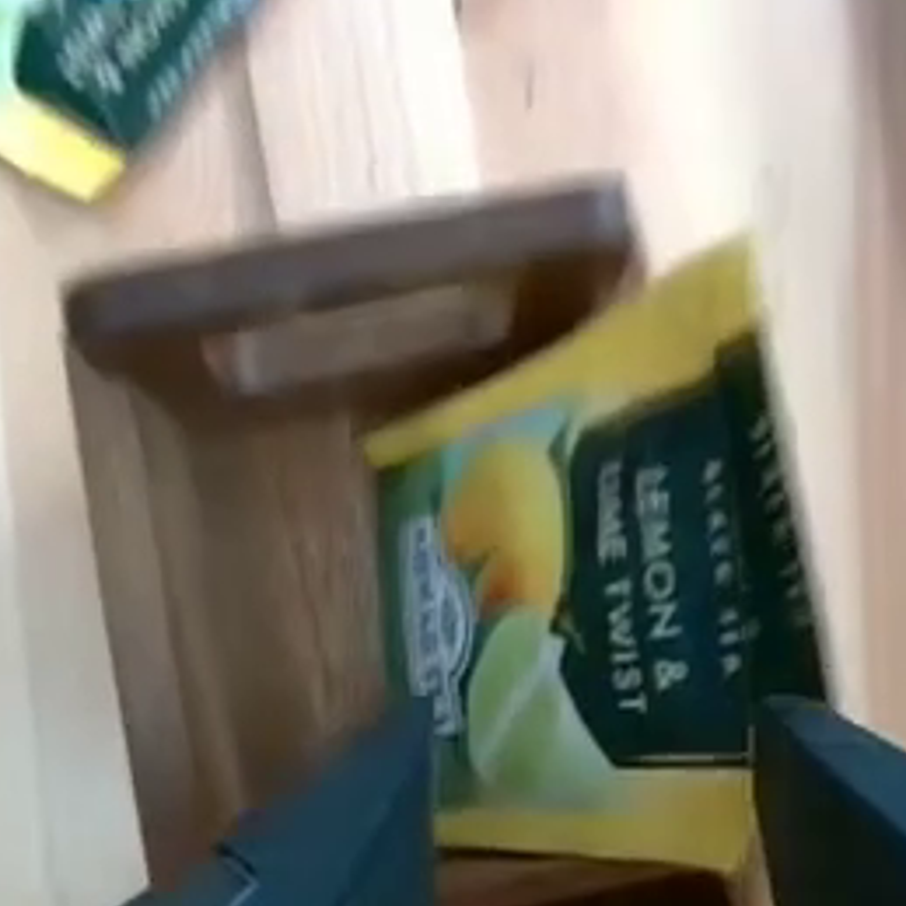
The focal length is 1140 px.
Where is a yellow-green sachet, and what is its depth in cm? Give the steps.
Location: (603, 571)
Edge pixels: (554, 348), (635, 860)
Size in the image = sqrt((635 - 554)^2 + (860 - 348)^2) = 518 px
Real size: about 6.6 cm
Distance = focal length * real size / size in the image = 1140 * 6.6 / 518 = 14.5 cm
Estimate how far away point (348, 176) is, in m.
0.204
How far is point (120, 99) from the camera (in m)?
0.200
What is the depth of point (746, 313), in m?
0.127
